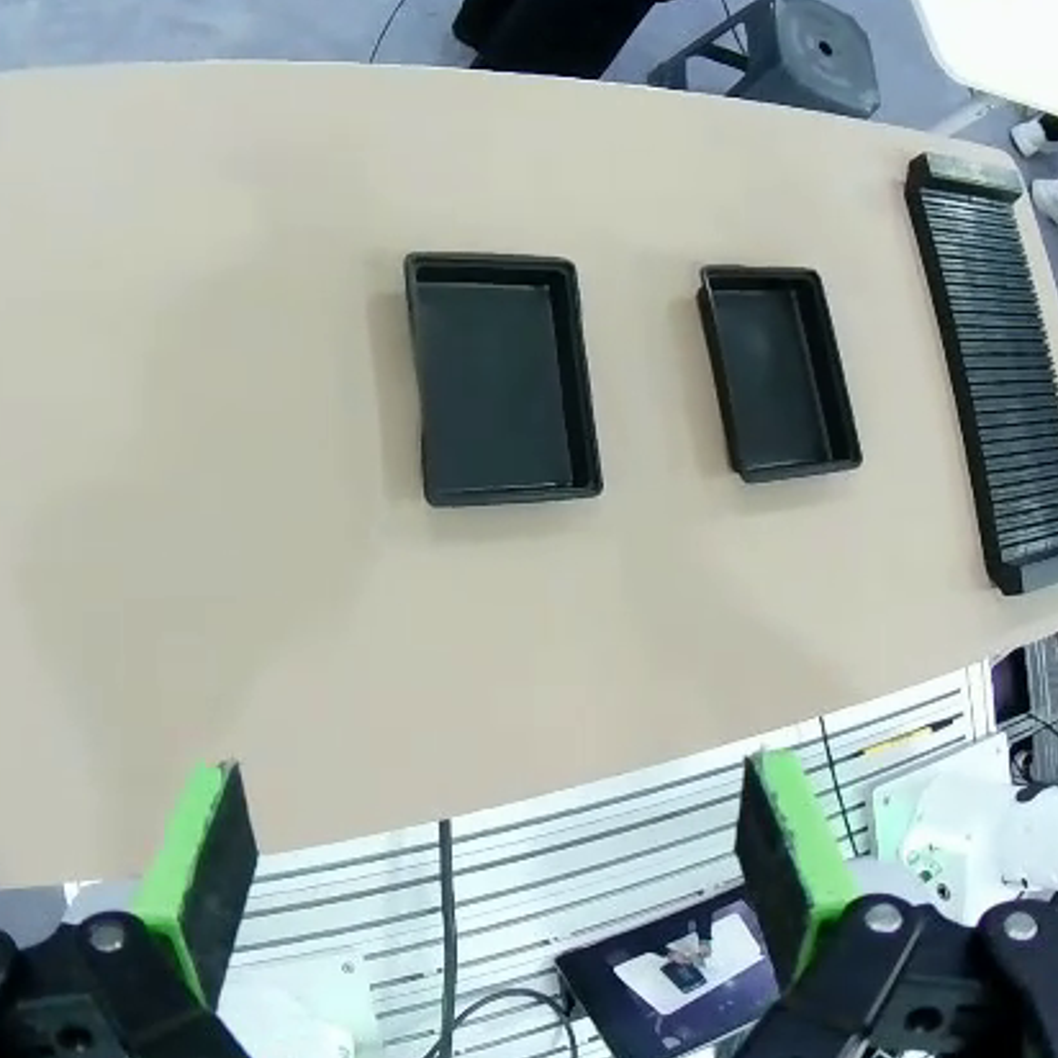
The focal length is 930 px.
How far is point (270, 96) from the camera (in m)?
0.67
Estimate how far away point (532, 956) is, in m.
0.79
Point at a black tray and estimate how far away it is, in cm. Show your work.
Location: (507, 422)
Edge pixels: (419, 383), (586, 368)
Apparent span = sqrt((586 - 419)**2 + (383 - 368)**2) = 168 px
Actual span ~ 13.0 cm
Distance = focal length * actual span / apparent span = 930 * 13.0 / 168 = 72.0 cm
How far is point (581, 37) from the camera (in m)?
1.51
